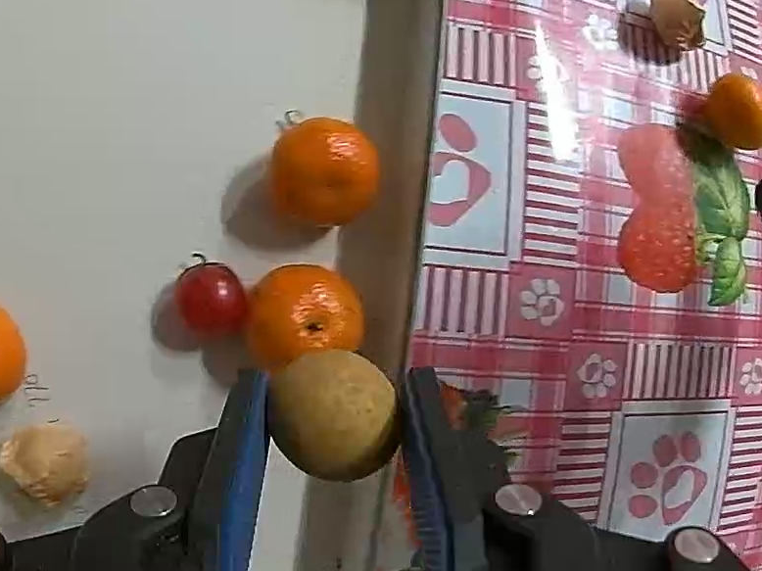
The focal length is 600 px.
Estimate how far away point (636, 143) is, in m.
0.236
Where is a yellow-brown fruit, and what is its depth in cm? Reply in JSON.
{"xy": [335, 416], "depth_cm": 10.5}
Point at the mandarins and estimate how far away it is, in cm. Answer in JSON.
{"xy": [325, 171], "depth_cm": 18.4}
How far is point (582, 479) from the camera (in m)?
0.215
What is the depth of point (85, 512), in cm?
18.7
